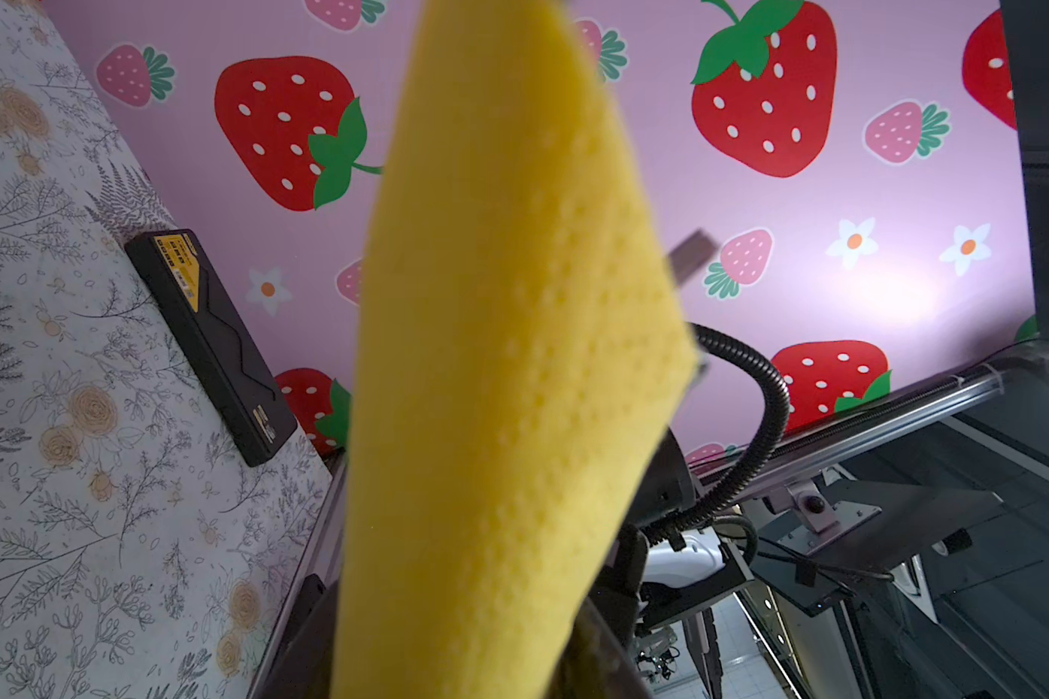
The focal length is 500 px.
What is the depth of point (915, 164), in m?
0.60
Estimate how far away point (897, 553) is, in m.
0.55
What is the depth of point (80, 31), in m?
0.60
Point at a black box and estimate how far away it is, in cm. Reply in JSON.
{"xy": [168, 256], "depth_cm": 51.0}
